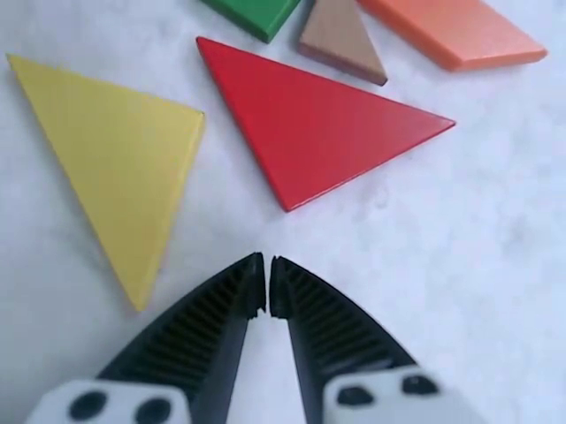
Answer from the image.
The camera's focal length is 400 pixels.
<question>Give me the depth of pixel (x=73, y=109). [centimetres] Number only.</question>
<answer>13.0</answer>
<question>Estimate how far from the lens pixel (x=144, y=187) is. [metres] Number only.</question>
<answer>0.128</answer>
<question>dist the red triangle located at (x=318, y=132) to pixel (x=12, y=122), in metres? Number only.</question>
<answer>0.103</answer>
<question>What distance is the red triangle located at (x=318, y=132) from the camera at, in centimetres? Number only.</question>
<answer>13.4</answer>
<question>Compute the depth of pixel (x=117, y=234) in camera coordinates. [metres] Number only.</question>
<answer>0.126</answer>
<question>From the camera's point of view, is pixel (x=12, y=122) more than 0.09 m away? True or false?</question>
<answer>True.</answer>
